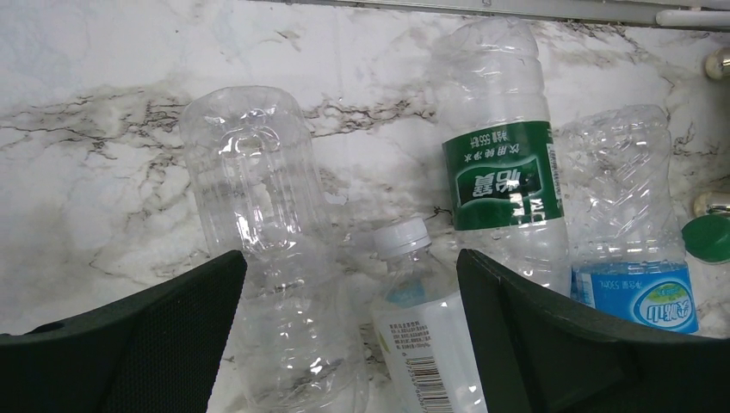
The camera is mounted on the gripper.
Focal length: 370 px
**Between the white cap near column 404, row 237 and the green label, which is tinier in actual size?
[1] the green label [2] the white cap**
2

**Using the green label as the anchor, which vertical direction in the image is the white cap near column 404, row 237? Select up or down.
[1] up [2] down**
2

